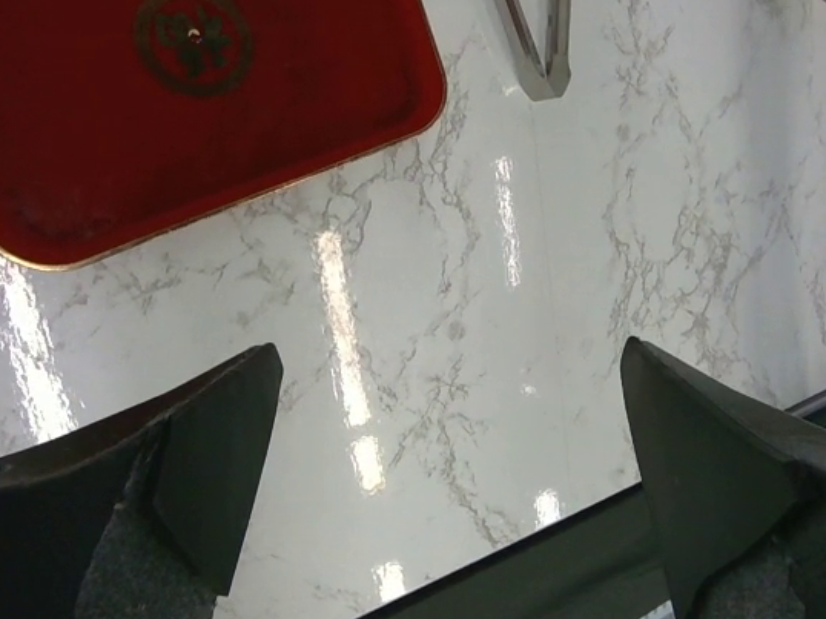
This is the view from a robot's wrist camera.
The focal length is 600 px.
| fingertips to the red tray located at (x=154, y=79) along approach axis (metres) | 0.183 |
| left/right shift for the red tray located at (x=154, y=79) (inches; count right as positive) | -5.7 |
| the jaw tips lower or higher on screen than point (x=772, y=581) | higher |
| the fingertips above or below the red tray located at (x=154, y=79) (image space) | below |
